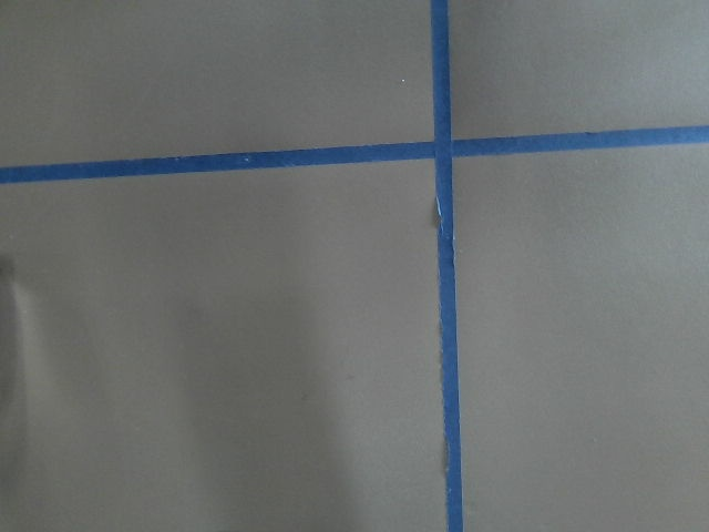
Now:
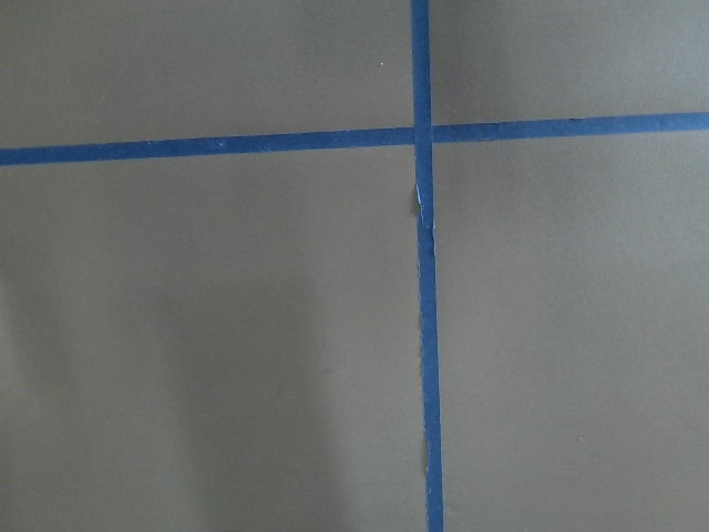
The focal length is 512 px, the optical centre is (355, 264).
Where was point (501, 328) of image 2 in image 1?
[518, 335]
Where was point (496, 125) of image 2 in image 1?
[514, 139]
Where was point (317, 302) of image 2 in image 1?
[340, 311]
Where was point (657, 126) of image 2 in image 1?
[670, 139]
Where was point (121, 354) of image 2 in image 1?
[151, 362]
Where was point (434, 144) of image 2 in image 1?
[454, 158]
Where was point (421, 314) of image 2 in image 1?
[441, 322]
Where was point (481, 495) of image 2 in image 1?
[499, 494]
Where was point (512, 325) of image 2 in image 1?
[529, 332]
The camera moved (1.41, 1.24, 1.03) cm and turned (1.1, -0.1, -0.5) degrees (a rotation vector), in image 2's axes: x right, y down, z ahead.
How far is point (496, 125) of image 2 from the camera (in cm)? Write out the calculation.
In image 1: (514, 139)
Lens distortion: small
With the camera's turn undone = (514, 139) rotated by (-1.1, 0.1, 0.5) degrees = (515, 151)
Disparity in y = 151 - 125 = 26 px
Pixels from centre = 151 - 264 = -113 px
Depth = (focal length * move down - pixels from centre * move ahead) / disparity = (512 * 1.24 - (-113) * 1.03) / 26 = (634.88 - (-116.39)) / 26 = 751.27 / 26 = 28.9 cm
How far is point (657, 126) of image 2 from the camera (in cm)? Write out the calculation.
In image 1: (670, 139)
Lens distortion: small
With the camera's turn undone = (670, 139) rotated by (-1.1, 0.1, 0.5) degrees = (671, 152)
Disparity in y = 152 - 126 = 26 px
Pixels from centre = 152 - 264 = -112 px
Depth = (focal length * move down - pixels from centre * move ahead) / disparity = (512 * 1.24 - (-112) * 1.03) / 26 = (634.88 - (-115.36)) / 26 = 750.24 / 26 = 28.9 cm
